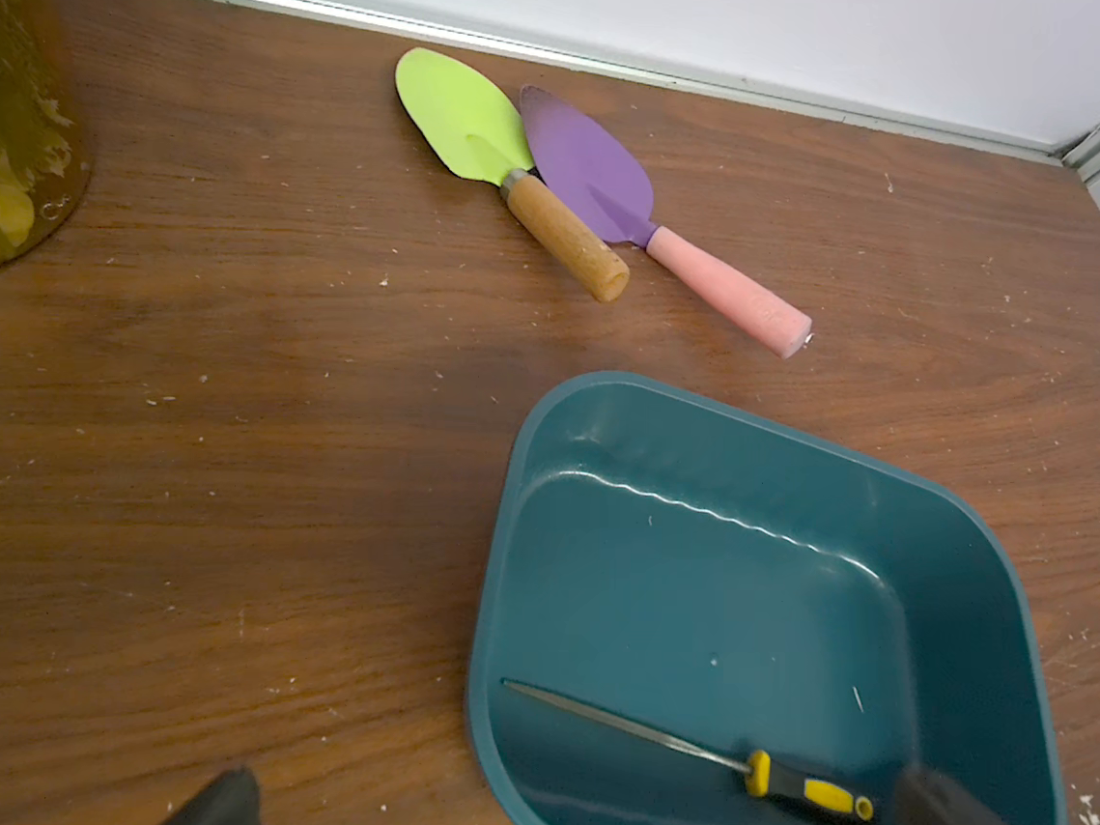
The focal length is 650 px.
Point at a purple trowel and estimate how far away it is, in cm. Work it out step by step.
Position in the image: (591, 170)
Edges: (521, 108), (789, 356)
Size in the image = √((789 − 521)² + (356 − 108)²) = 365 px
Real size ≈ 20.8 cm
Distance from the camera = focal length × real size ÷ size in the image = 650 × 20.8 ÷ 365 = 37.0 cm
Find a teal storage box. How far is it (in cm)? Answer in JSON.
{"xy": [739, 585], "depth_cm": 31.7}
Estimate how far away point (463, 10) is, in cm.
42.1
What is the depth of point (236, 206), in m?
0.312
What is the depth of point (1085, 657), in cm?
39.5
